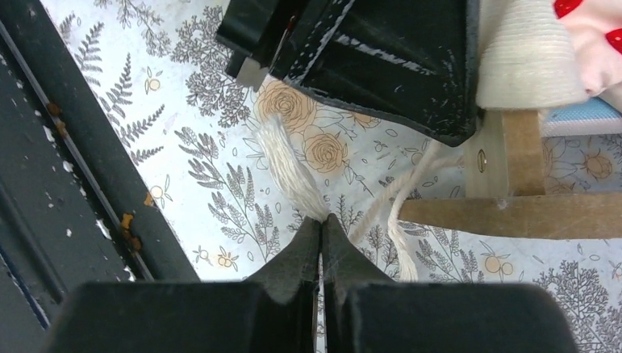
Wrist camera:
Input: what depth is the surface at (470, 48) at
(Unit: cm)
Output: 10.8
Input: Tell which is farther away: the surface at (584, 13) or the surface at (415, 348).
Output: surface at (584, 13)
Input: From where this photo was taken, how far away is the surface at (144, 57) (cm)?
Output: 24.2
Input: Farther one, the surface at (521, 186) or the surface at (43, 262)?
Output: surface at (43, 262)
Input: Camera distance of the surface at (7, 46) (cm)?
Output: 24.4
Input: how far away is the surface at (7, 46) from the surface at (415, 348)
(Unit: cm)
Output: 32.2
